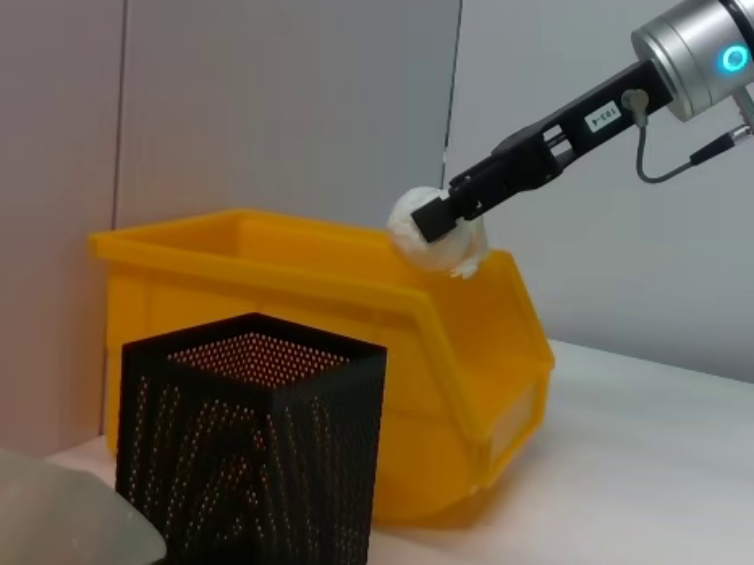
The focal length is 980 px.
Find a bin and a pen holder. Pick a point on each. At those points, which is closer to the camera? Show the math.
Bin: at (466, 344), depth: about 58.5 cm
Pen holder: at (249, 413), depth: about 34.0 cm
Compare the depths: 34.0 < 58.5
Closer to the camera: pen holder
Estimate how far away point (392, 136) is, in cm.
80.9
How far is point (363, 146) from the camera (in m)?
0.767
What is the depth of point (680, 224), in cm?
84.9
